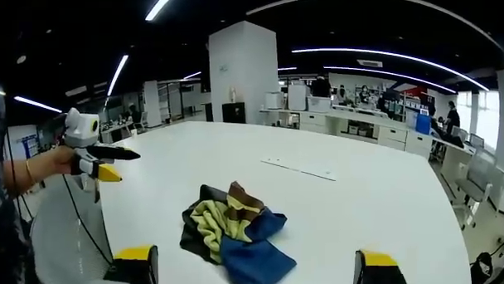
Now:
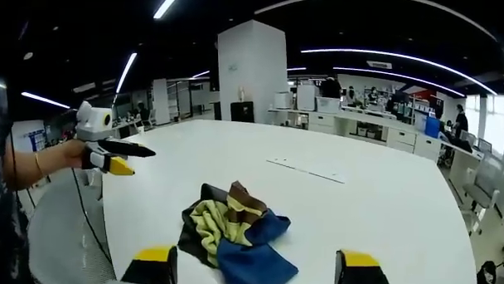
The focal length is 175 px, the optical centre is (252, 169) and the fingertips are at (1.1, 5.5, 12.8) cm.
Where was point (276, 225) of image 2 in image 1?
[273, 221]
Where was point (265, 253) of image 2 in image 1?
[264, 248]
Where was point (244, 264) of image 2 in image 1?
[245, 259]
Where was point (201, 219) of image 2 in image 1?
[202, 219]
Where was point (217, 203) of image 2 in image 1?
[217, 203]
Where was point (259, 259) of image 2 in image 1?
[259, 254]
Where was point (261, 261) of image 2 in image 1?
[261, 256]
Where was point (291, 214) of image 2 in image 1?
[286, 211]
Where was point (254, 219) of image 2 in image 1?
[253, 216]
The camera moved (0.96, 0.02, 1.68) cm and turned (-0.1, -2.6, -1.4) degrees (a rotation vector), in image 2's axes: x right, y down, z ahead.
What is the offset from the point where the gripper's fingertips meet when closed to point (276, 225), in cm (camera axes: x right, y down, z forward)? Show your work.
Same point in image 1: (273, 221)
Lens distortion: small
Without the rotation = (273, 221) rotated by (0.1, 2.6, 1.4) degrees = (280, 222)
Shift in x = 280 - 276 = 4 px, too small to triangulate
Estimated depth ≈ 29.2 cm
Right of the camera ≈ 4.2 cm
Down from the camera ≈ 9.7 cm
From the fingertips = (right, down, depth) - fingertips = (4.2, 9.7, 29.2) - (1.1, 5.5, 12.8) = (3.1, 4.2, 16.4) cm
Between the fingers? no
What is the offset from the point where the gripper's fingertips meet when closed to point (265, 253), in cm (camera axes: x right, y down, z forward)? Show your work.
Same point in image 1: (264, 248)
Lens distortion: small
Without the rotation = (264, 248) rotated by (0.1, 2.6, 1.4) degrees = (270, 248)
Shift in x = 270 - 265 = 5 px, too small to triangulate
Estimated depth ≈ 24.6 cm
Right of the camera ≈ 2.0 cm
Down from the camera ≈ 12.9 cm
From the fingertips = (right, down, depth) - fingertips = (2.0, 12.9, 24.6) - (1.1, 5.5, 12.8) = (0.9, 7.4, 11.8) cm
Between the fingers? no
